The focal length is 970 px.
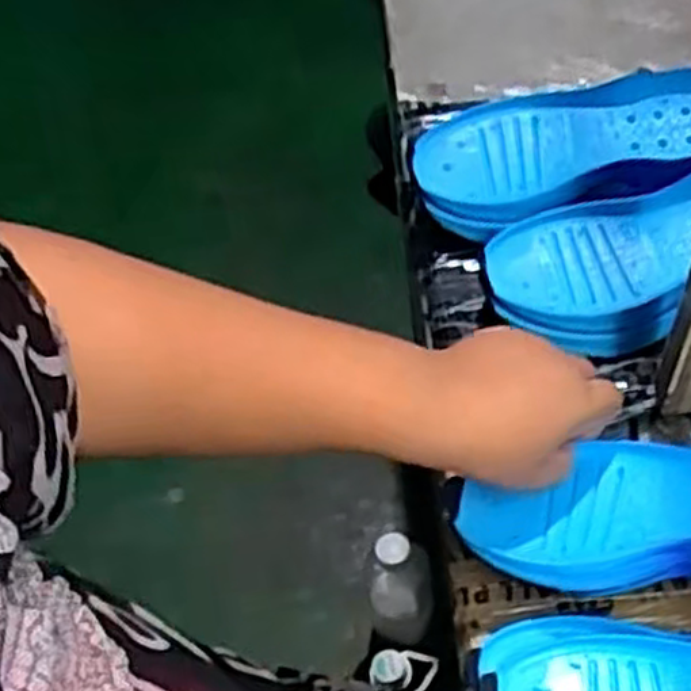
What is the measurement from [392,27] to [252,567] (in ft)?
2.548

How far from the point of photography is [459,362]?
1.609 feet

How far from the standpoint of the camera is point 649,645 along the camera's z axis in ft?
1.646

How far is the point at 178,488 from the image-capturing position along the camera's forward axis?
1454mm

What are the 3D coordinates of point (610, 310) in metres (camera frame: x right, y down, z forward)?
(0.172, -0.022, 0.624)

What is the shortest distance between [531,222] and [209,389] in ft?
1.002

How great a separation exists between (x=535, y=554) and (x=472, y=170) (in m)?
0.311

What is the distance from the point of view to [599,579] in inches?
19.50

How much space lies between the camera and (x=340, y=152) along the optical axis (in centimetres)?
174.4

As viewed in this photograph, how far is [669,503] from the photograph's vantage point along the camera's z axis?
514 millimetres

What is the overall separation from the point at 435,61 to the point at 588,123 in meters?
0.168

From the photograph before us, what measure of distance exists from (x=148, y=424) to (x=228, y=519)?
99.3 centimetres

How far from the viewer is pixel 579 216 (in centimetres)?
66.2

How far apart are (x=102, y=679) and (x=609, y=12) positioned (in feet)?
2.533

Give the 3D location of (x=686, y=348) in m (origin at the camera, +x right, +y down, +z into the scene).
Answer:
(0.185, 0.001, 0.513)

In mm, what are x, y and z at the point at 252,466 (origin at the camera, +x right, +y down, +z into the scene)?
(-131, 180, 1443)

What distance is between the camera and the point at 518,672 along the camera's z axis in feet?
1.669

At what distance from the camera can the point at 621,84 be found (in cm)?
69.1
